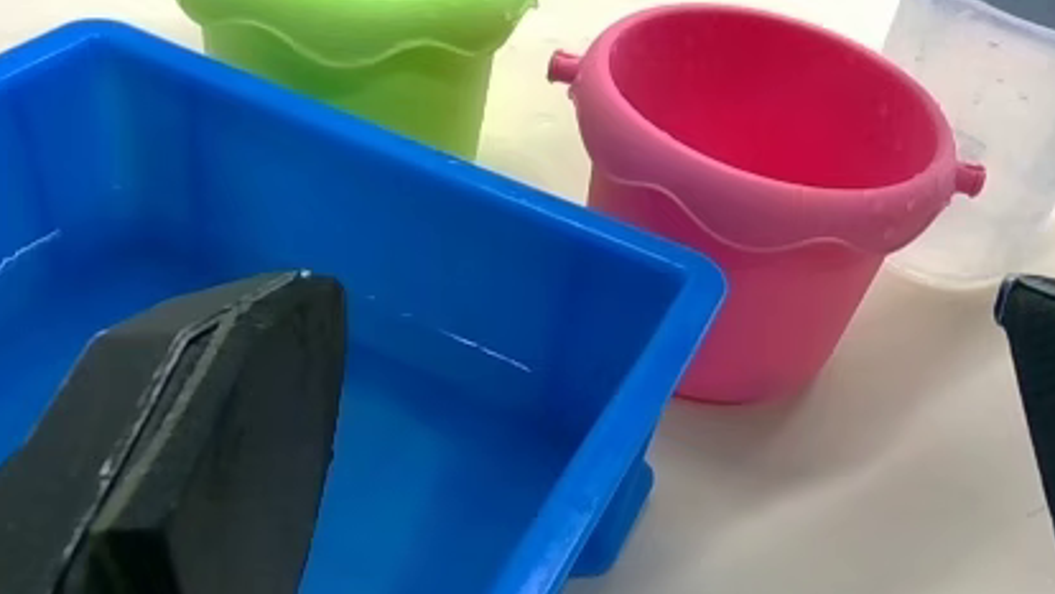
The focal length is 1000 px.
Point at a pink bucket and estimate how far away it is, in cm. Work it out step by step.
Position in the image: (753, 136)
Endpoints: (698, 6), (850, 320)
Apparent size = sqrt((850 - 698)^2 + (320 - 6)^2) = 349 px
True size: about 11.9 cm
Distance from the camera = focal length * true size / apparent size = 1000 * 11.9 / 349 = 34.1 cm
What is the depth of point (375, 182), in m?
0.272
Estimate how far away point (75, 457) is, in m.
0.060
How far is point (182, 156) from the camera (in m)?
0.293
